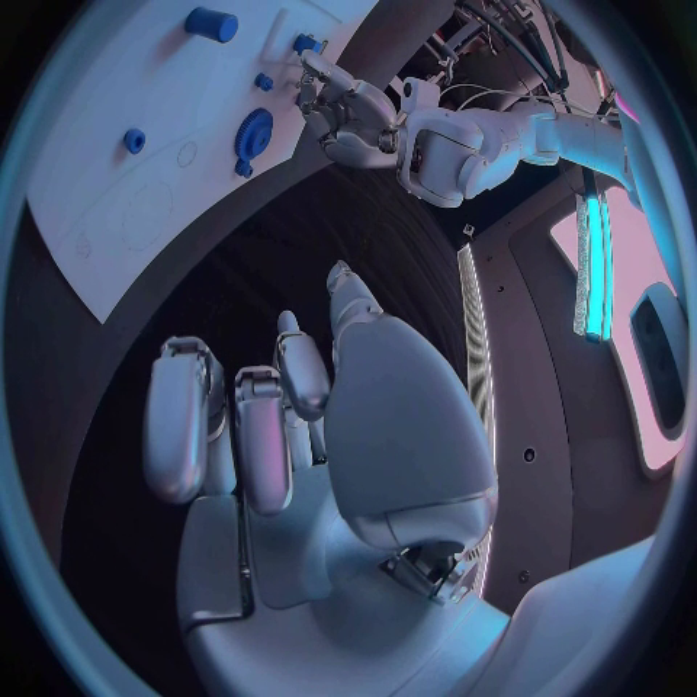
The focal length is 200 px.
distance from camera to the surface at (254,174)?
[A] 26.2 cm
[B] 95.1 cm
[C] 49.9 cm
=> A
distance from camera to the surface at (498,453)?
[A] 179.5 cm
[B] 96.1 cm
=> B
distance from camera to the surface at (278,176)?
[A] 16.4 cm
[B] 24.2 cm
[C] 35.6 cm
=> C
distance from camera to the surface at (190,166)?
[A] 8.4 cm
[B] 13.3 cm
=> B
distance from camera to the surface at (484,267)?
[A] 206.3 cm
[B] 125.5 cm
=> A
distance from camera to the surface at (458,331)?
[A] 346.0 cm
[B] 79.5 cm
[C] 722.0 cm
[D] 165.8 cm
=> D
